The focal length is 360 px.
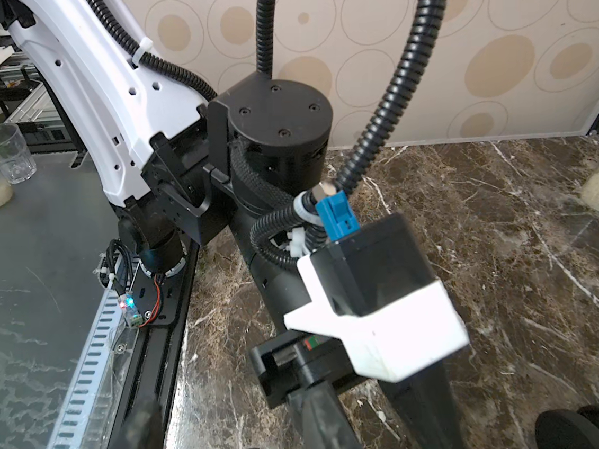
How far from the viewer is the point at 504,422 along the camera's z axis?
1.334 feet

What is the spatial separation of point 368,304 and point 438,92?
67.5cm

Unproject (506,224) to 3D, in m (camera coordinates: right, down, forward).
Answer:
(0.287, -0.002, 0.578)

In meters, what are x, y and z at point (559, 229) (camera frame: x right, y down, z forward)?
(0.353, 0.004, 0.576)

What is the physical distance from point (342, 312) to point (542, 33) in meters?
0.714

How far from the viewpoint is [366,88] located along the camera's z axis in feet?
2.249

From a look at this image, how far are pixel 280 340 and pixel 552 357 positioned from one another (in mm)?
392

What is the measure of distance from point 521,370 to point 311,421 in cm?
44.5

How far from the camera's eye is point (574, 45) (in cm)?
67.2

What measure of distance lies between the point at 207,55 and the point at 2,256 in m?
0.477

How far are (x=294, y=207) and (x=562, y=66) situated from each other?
737 millimetres

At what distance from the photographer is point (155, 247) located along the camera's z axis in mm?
445

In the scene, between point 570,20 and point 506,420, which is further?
point 570,20

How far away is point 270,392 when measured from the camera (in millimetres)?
191

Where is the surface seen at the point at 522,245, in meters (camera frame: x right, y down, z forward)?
(0.296, 0.025, 0.555)

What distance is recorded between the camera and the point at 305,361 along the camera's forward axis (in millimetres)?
185

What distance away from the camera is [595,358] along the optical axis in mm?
455

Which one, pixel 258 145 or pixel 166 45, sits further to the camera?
pixel 166 45

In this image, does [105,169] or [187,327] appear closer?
[105,169]

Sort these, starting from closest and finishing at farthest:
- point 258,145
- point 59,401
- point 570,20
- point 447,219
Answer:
point 258,145
point 59,401
point 447,219
point 570,20

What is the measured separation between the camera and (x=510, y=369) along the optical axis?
0.442 metres

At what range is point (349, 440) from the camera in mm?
70

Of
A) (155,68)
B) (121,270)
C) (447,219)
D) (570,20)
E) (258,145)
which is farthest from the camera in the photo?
(570,20)
